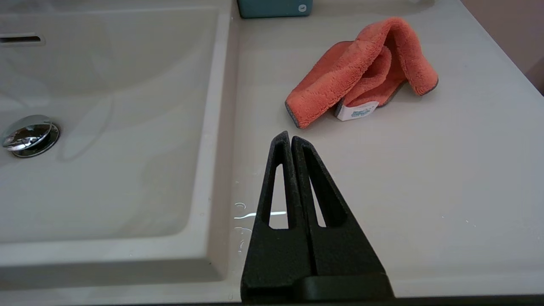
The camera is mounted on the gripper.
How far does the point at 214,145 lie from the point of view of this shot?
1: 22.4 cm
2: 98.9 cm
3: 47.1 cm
1: 22.4 cm

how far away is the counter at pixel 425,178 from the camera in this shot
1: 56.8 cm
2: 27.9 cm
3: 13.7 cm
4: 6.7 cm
2: 27.9 cm

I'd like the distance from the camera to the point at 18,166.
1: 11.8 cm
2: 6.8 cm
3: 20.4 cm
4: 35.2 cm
4: 35.2 cm

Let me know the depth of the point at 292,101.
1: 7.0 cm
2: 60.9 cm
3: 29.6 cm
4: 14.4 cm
3: 29.6 cm

